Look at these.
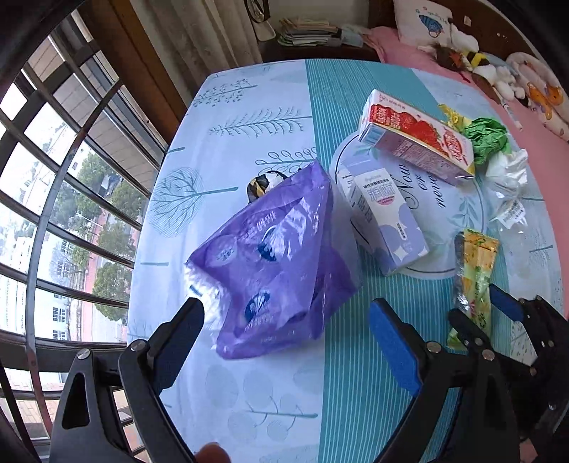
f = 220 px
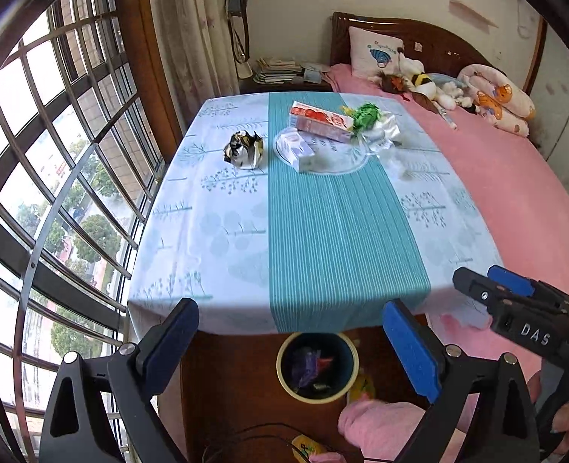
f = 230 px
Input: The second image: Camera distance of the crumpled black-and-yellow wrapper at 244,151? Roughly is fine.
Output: 40 cm
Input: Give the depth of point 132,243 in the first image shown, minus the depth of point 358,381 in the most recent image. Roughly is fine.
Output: -18 cm
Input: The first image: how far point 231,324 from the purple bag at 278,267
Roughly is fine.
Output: 5 cm
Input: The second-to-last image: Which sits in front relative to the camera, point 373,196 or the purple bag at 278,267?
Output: the purple bag at 278,267
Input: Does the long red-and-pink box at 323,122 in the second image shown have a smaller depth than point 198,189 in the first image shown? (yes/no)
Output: no
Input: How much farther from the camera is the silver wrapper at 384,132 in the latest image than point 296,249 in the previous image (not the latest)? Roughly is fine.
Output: 29 cm
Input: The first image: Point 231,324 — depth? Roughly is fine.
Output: 14 cm
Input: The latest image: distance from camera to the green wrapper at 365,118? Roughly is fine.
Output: 45 cm
